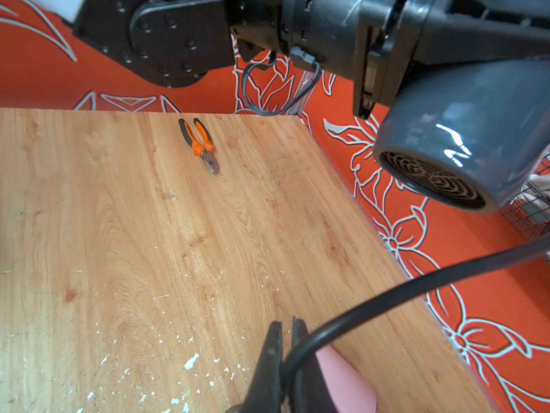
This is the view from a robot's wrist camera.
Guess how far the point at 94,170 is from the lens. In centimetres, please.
42.4 cm from the camera.

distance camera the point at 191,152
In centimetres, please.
52.4 cm.

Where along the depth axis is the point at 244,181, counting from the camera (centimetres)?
I'd estimate 53.4 cm.

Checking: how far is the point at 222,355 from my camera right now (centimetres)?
Roughly 35.2 cm from the viewpoint.

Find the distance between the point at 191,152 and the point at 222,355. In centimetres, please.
roughly 37.7 cm

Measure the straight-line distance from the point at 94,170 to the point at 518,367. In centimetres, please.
Best guess: 86.6 cm.

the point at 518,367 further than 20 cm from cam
Yes

